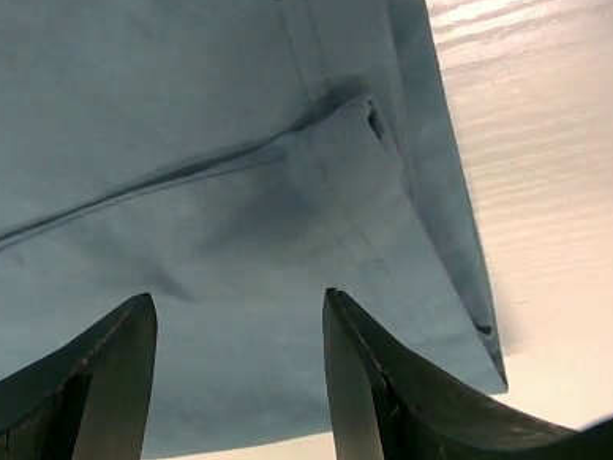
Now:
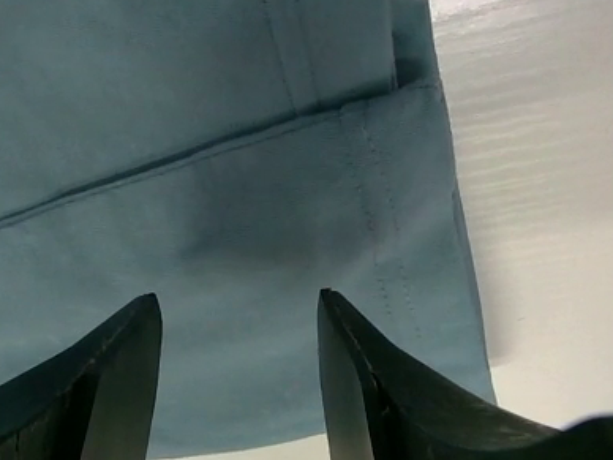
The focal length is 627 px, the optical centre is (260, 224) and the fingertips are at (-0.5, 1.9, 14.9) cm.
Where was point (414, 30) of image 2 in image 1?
[413, 26]
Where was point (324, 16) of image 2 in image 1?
[332, 11]
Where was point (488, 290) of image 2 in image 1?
[493, 273]
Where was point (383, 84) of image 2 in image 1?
[386, 75]
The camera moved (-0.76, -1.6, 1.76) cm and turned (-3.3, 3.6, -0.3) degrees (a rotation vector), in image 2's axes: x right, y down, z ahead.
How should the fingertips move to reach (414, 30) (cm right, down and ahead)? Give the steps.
In image 1: (413, 26)
Lens distortion: small
Corrected for the turn = (413, 26) rotated by (3.3, -3.6, 0.3) degrees = (376, -11)
Disparity in y = -11 − 30 = -41 px
Pixels from centre = -11 − 224 = -235 px
Depth = (focal length × move down − pixels from centre × move ahead) ÷ disparity = (627 × (-1.6) − (-235) × 1.76) ÷ (-41) = (-1003.2 − (-413.6)) ÷ (-41) = -589.6 ÷ (-41) = 14.4 cm
Right of the camera = (x − centre x) × depth ÷ focal length = (414 − 260) × 14.4 ÷ 627 = 3.5 cm
Down from the camera = (y − centre y) × depth ÷ focal length = (30 − 224) × 14.4 ÷ 627 = -4.5 cm
From the fingertips = (right, down, depth) − fingertips = (3.5, -4.5, 14.4) − (-0.5, 1.9, 14.9) = (4.0, -6.4, -0.5) cm
Would closing now pinch that exact spot? no
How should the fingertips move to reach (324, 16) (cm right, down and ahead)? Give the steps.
In image 1: (332, 11)
Lens distortion: small
Corrected for the turn = (332, 11) rotated by (3.3, -3.6, 0.3) degrees = (295, -29)
Disparity in y = -29 − 16 = -45 px
Pixels from centre = -29 − 224 = -253 px
Depth = (focal length × move down − pixels from centre × move ahead) ÷ disparity = (627 × (-1.6) − (-253) × 1.76) ÷ (-45) = (-1003.2 − (-445.28)) ÷ (-45) = -557.92 ÷ (-45) = 12.4 cm
Right of the camera = (x − centre x) × depth ÷ focal length = (324 − 260) × 12.4 ÷ 627 = 1.3 cm
Down from the camera = (y − centre y) × depth ÷ focal length = (16 − 224) × 12.4 ÷ 627 = -4.1 cm
From the fingertips = (right, down, depth) − fingertips = (1.3, -4.1, 12.4) − (-0.5, 1.9, 14.9) = (1.8, -6.0, -2.5) cm
Would closing now pinch that exact spot? no
